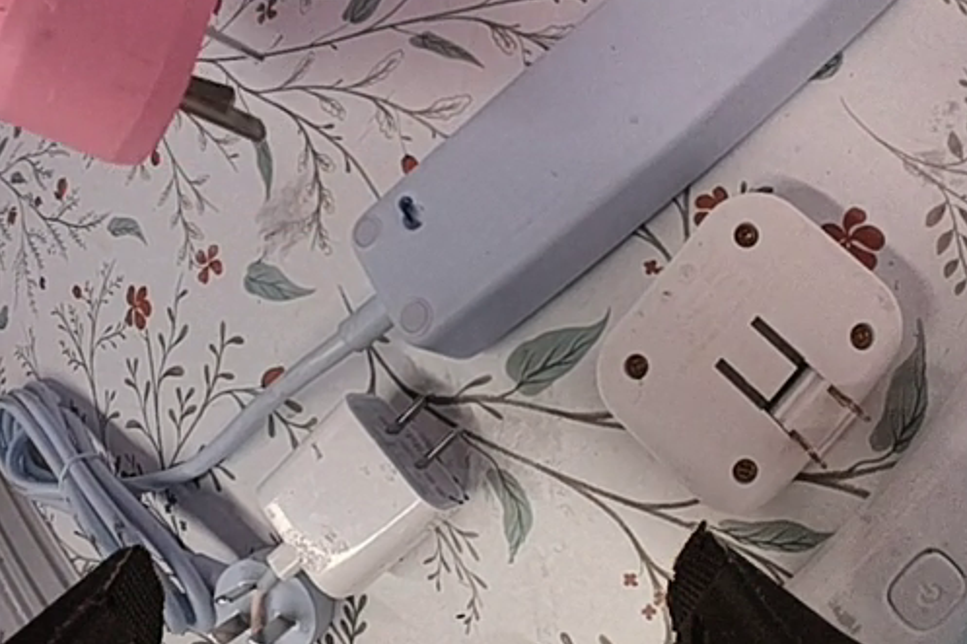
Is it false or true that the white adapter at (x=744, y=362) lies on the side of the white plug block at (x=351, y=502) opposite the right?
false

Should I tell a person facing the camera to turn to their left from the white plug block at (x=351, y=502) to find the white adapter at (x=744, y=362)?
yes

